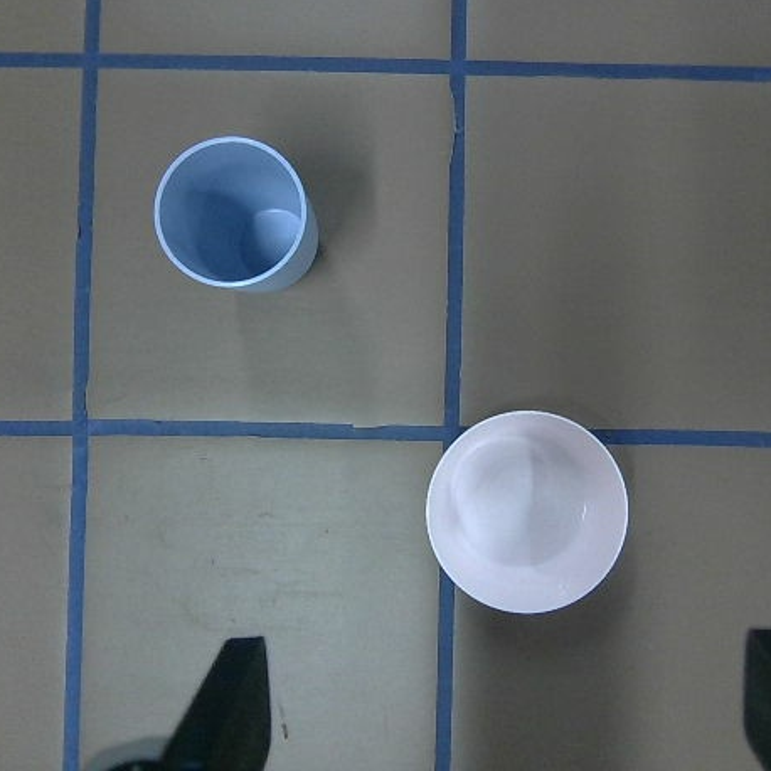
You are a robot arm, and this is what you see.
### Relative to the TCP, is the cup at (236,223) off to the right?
no

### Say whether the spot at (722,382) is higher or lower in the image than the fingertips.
In the image, the spot at (722,382) appears higher than the fingertips.

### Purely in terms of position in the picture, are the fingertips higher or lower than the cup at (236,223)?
The fingertips are lower in the picture.

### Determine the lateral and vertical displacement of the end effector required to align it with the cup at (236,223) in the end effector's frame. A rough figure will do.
Go 15 cm left and 11 cm up.

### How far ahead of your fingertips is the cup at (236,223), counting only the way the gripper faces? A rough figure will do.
Around 35 cm forward.

